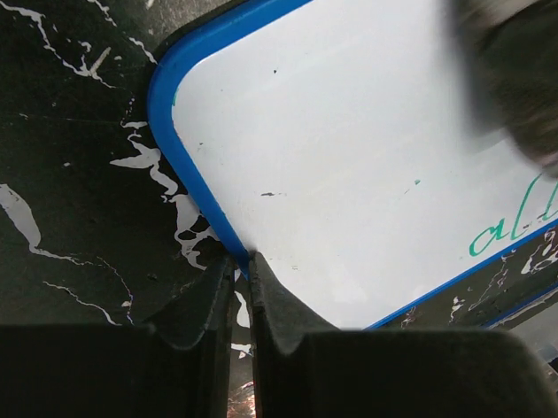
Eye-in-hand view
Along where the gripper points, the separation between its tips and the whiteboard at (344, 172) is 17 mm.
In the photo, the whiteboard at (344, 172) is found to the right of the gripper.
